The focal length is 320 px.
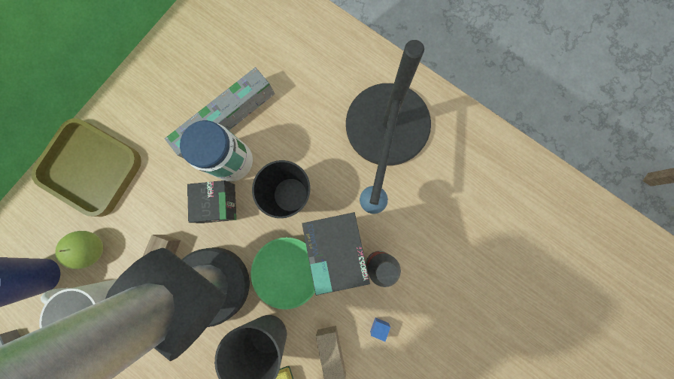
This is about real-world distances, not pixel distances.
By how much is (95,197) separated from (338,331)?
1.639 feet

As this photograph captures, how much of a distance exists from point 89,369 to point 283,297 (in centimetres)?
30.2

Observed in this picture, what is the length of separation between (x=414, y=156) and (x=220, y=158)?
0.328 m

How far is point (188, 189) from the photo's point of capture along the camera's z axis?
53.7 centimetres

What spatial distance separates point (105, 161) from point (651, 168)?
6.564ft

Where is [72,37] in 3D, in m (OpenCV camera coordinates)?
(-0.501, -0.287, 0.613)

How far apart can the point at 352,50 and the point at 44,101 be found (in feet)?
2.028

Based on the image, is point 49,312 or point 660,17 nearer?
point 49,312

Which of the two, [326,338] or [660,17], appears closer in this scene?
[326,338]

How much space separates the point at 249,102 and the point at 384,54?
0.869ft

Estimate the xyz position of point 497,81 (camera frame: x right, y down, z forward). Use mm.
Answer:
(750, -504, 1511)

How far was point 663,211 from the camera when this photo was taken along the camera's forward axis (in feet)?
4.615

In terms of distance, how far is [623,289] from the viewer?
1.761 feet

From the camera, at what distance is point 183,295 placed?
38.9cm

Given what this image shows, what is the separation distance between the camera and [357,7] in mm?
1587

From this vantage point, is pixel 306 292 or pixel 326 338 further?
pixel 306 292

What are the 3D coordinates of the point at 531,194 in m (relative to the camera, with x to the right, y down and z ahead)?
(0.338, 0.009, 0.563)

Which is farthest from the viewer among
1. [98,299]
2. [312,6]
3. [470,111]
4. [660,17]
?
[660,17]

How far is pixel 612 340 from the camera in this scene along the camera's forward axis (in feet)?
1.730

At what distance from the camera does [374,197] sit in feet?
1.361

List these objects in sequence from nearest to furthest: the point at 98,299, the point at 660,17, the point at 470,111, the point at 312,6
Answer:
1. the point at 98,299
2. the point at 470,111
3. the point at 312,6
4. the point at 660,17

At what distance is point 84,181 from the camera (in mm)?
594

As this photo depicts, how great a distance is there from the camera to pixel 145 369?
0.550 m
